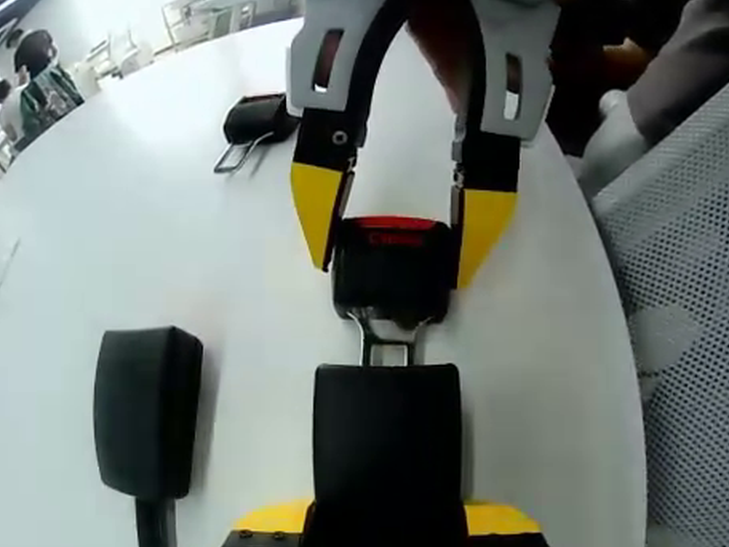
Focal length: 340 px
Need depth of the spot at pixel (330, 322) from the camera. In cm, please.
Around 14.4 cm.
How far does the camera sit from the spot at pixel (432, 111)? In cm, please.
That's 22.3 cm.
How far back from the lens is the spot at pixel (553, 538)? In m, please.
Its depth is about 0.089 m.
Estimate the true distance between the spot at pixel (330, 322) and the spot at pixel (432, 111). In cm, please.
Around 17.2 cm, point to point.
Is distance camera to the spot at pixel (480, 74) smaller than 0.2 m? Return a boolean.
True
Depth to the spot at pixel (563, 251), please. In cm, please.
I'd estimate 15.8 cm.
